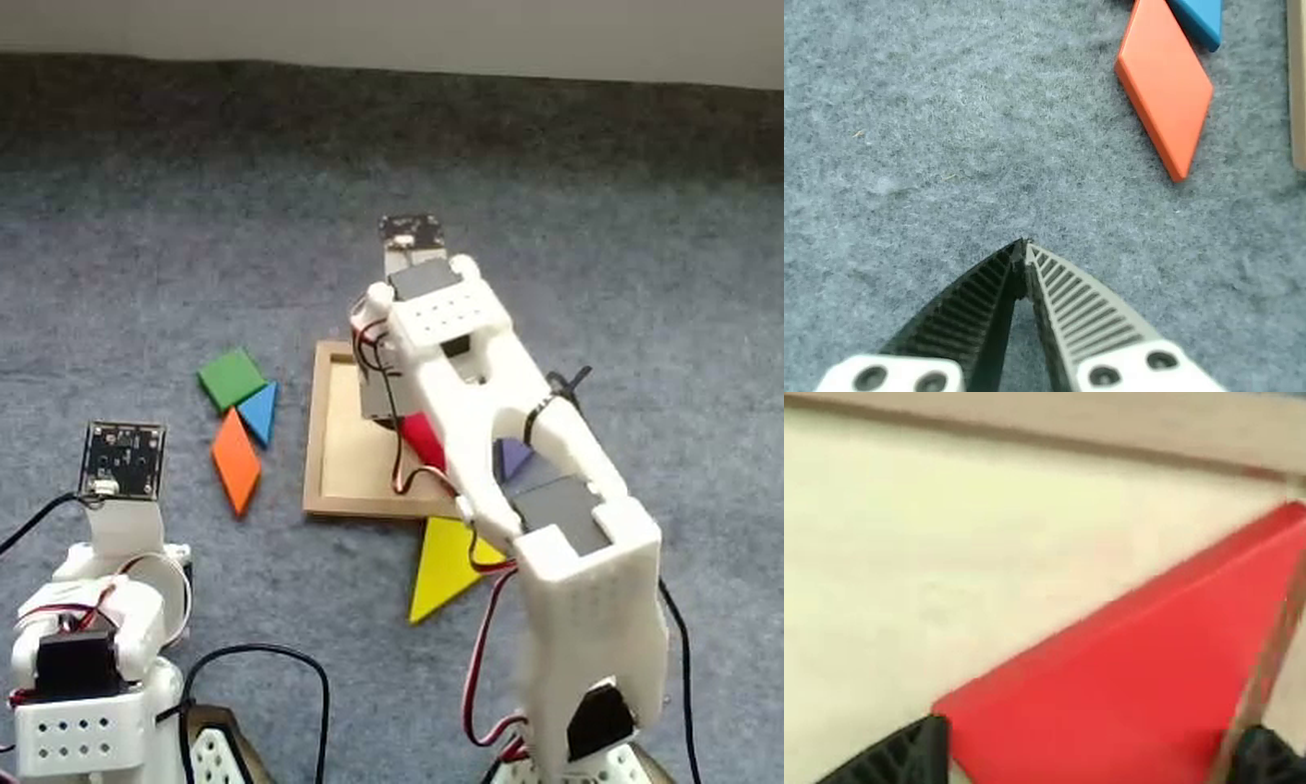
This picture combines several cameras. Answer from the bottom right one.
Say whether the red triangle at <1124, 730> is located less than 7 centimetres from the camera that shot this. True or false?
false
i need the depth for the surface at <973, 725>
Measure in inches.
4.7 inches
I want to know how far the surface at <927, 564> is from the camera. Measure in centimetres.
11.4 centimetres
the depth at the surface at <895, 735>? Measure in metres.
0.109 metres
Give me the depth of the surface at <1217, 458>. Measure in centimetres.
10.4 centimetres
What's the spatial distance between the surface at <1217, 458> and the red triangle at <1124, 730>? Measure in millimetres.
47 millimetres
